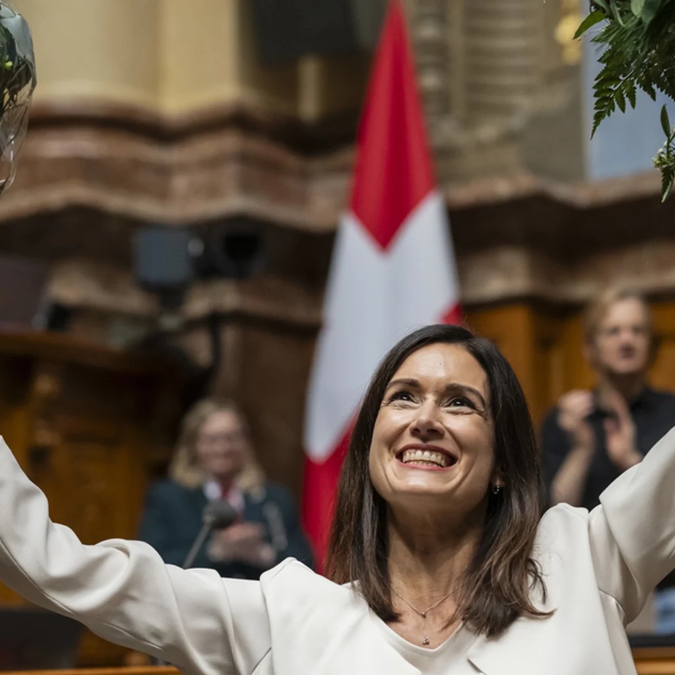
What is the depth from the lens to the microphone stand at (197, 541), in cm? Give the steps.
Edges: (210, 520), (187, 568)
True size across the line of sight: about 10.7 cm
Apparent size = sqrt((210 - 187)^2 + (568 - 520)^2) = 53 px
Focal length: about 1530 px
Depth = focal length * true size / apparent size = 1530 * 10.7 / 53 = 308.9 cm
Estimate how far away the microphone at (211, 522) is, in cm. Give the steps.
Edges: (235, 508), (181, 565)
True size across the line of sight: about 16.9 cm
Apparent size = sqrt((235 - 181)^2 + (565 - 508)^2) = 79 px
Depth = focal length * true size / apparent size = 1530 * 16.9 / 79 = 327.3 cm
